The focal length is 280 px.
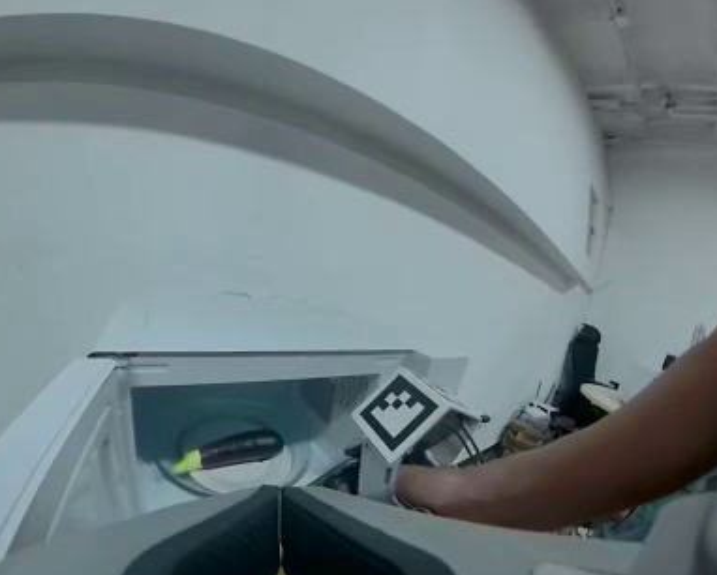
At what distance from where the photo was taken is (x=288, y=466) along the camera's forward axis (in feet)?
1.155

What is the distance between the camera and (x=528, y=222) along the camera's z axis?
4.254ft

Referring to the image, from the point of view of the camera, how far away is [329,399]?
1.383 ft

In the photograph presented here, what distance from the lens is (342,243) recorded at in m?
0.812

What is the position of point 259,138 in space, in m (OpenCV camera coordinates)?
(-0.212, -0.362, 0.629)

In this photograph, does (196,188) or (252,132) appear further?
(252,132)

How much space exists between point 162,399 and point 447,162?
99.8 cm

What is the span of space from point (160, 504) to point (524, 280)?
1.898 metres

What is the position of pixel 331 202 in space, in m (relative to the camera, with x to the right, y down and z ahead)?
(-0.067, -0.230, 0.772)

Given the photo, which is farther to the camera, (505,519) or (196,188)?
(196,188)

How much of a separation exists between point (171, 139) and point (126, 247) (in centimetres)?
25.0

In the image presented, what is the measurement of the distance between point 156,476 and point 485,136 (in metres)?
1.235

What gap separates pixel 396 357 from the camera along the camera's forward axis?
361mm

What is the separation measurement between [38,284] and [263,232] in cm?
51.8

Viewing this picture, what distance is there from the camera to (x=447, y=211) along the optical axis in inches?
42.72

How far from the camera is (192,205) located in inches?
21.65

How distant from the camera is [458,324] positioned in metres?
1.251

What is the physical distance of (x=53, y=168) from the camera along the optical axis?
354 millimetres

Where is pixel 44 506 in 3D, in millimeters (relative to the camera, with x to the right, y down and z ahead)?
(-106, 72, 39)

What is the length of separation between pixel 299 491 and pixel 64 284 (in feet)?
2.116

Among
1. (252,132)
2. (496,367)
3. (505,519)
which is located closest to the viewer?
(505,519)

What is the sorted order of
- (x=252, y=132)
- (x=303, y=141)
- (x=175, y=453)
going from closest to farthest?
(x=175, y=453)
(x=252, y=132)
(x=303, y=141)

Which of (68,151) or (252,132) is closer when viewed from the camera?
(68,151)
